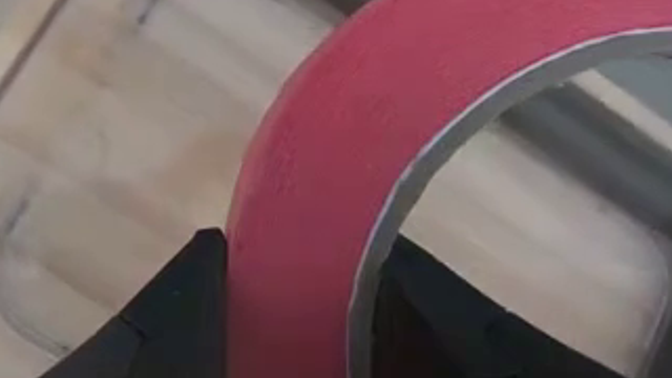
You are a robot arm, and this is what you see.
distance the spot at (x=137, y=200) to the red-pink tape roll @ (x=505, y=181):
13.6 centimeters.
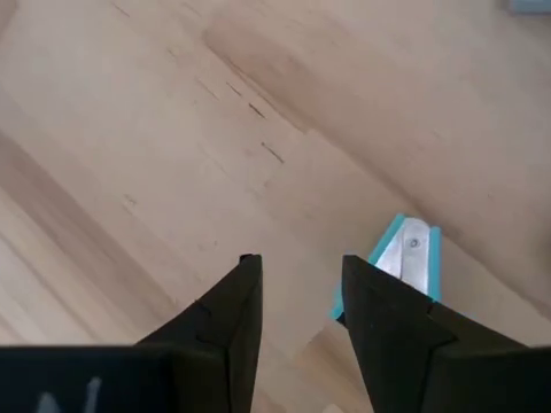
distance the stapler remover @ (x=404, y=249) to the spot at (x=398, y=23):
9.9 centimeters.
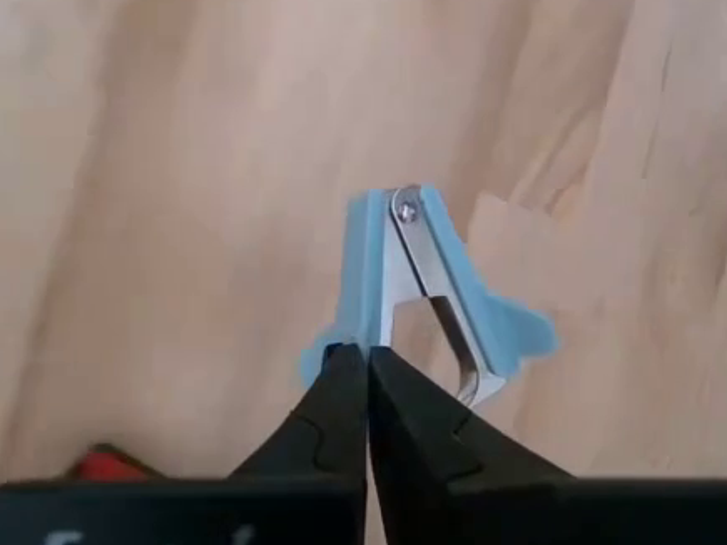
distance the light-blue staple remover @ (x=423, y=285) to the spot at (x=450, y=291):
0.7 centimeters.
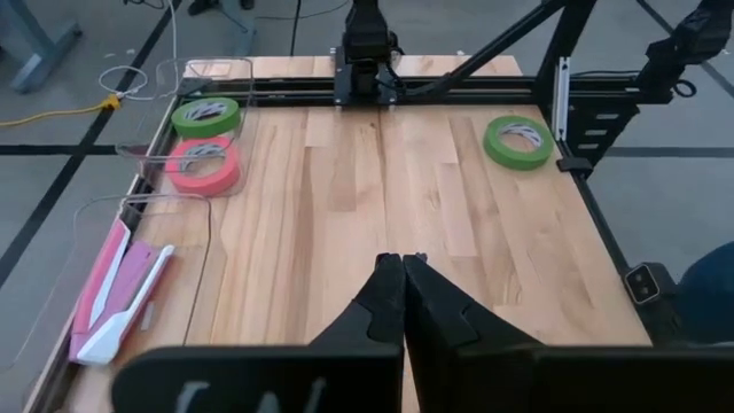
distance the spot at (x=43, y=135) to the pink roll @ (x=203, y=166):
192.3 centimeters.
